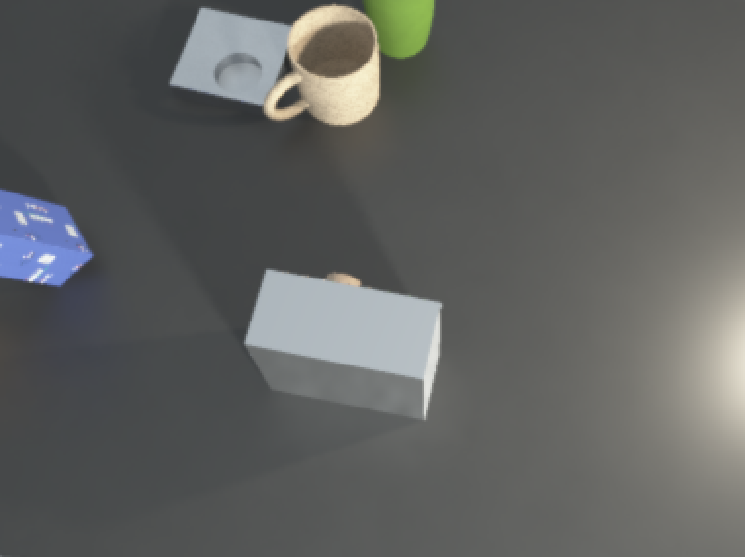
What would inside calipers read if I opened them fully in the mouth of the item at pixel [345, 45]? around 0.076 metres
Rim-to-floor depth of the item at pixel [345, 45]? around 0.073 metres
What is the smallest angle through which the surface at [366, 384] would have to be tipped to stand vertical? around 0°
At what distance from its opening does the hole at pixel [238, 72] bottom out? around 0.016 metres
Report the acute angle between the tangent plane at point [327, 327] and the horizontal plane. around 0°
